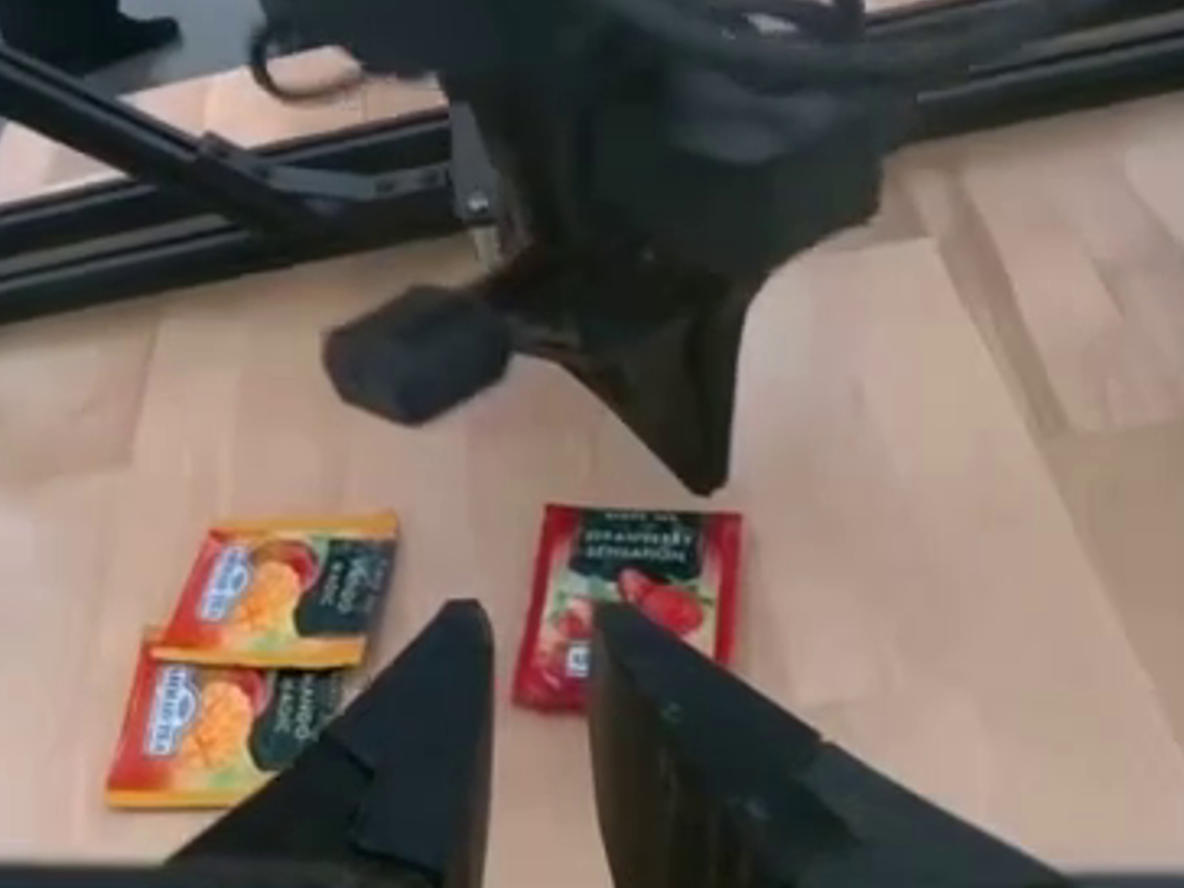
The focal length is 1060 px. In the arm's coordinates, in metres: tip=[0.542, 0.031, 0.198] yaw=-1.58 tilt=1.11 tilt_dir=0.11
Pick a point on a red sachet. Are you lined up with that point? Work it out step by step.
Red sachet: at (639, 557)
Going straight down, the gripper lands: below the picture
Offset right in the picture ~ 0.008 m
Offset up in the picture ~ 0.157 m
Picture right, in the arm's axes = (cos(yaw), sin(yaw)) = (cos(-1.58), sin(-1.58)) = (-0.009, -1.000)
Picture up, in the arm's axes = (-sin(yaw), cos(yaw)) = (1.000, -0.009)
Move = offset right * picture right + offset up * picture up = 0.008 * (-0.009, -1.000) + 0.157 * (1.000, -0.009) = (0.157, -0.009) m
Target = tip + move = (0.542, 0.031) + (0.157, -0.009) = (0.699, 0.022) m
Distance to move = sqrt(0.157**2 + (-0.009)**2) = 0.157 m
Lined up (within 0.02 m)? 0.157 >= 0.02, so no
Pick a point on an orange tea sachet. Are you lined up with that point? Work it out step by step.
Orange tea sachet: at (287, 587)
Going straight down, the gripper lands: below the picture
Offset right in the picture ~ -0.113 m
Offset up in the picture ~ 0.162 m
Picture right, in the arm's axes = (cos(yaw), sin(yaw)) = (cos(-1.58), sin(-1.58)) = (-0.009, -1.000)
Picture up, in the arm's axes = (-sin(yaw), cos(yaw)) = (1.000, -0.009)
Move = offset right * picture right + offset up * picture up = -0.113 * (-0.009, -1.000) + 0.162 * (1.000, -0.009) = (0.163, 0.112) m
Target = tip + move = (0.542, 0.031) + (0.163, 0.112) = (0.705, 0.143) m
Distance to move = sqrt(0.163**2 + 0.112**2) = 0.198 m
Lined up (within 0.02 m)? 0.198 >= 0.02, so no
